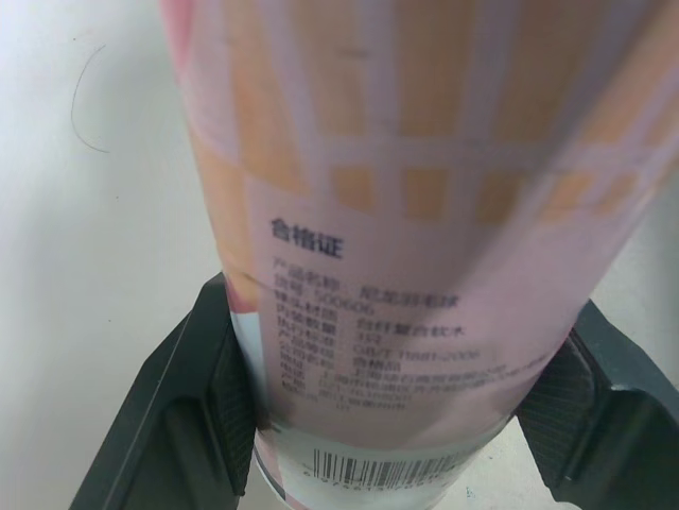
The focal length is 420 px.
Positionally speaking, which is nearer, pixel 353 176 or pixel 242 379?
pixel 353 176

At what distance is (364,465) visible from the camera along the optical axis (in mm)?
62

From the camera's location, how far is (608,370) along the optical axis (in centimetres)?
5.8

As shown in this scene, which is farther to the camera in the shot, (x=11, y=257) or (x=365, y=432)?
(x=11, y=257)

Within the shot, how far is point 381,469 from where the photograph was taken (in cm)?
6.3

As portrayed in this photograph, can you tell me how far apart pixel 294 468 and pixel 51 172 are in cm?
15.1

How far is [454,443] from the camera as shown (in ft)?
0.203

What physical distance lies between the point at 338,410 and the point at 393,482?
19mm

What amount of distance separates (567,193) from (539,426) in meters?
0.042

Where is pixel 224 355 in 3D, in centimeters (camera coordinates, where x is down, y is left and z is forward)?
(1.5, 1.7, 6.1)

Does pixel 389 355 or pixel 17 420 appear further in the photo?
pixel 17 420

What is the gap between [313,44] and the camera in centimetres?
3.8

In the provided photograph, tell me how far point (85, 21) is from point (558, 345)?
0.734ft

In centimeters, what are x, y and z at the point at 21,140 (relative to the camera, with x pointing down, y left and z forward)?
(-4.6, 12.8, 16.5)

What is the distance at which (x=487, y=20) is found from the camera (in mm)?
35

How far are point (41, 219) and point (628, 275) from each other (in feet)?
0.649

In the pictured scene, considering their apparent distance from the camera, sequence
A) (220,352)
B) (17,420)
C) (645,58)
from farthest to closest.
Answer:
1. (17,420)
2. (220,352)
3. (645,58)

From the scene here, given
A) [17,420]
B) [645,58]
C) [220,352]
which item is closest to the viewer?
[645,58]

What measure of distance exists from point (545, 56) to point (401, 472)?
59 millimetres

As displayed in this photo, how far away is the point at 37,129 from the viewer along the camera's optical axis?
16.6cm

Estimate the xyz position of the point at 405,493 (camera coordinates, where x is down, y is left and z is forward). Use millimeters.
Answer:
(40, -11, 69)

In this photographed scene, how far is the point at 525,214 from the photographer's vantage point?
1.83 inches

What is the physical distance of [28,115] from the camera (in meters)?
0.169
